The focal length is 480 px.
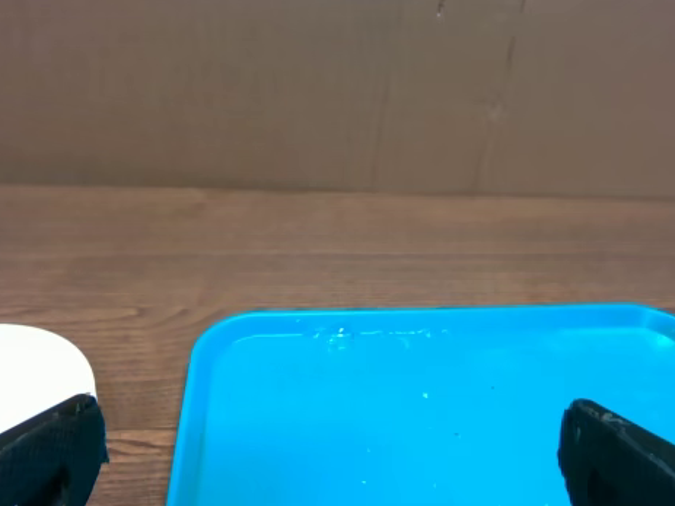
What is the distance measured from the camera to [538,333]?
392 millimetres

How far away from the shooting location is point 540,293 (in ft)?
1.48

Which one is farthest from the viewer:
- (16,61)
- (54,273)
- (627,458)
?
(16,61)

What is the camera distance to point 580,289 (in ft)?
1.52

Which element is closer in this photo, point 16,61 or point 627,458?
point 627,458

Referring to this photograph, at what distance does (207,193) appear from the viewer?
586 millimetres

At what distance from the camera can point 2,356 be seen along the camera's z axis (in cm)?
30.0

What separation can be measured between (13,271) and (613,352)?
51.1cm

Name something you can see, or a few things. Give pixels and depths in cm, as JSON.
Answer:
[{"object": "cardboard wall", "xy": [331, 78], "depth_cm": 55.0}]

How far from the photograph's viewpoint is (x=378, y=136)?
1.954 feet

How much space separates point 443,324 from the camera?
38.6 cm

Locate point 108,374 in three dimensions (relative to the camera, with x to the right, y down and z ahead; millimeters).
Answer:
(-155, 82, 318)

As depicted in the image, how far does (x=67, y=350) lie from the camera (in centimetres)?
29.1

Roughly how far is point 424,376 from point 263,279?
173 mm

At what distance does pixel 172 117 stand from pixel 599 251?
0.52 meters

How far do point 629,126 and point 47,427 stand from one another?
0.74 metres

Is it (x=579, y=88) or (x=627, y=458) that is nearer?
(x=627, y=458)

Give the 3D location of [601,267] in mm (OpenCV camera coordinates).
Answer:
(282, 16, 505)
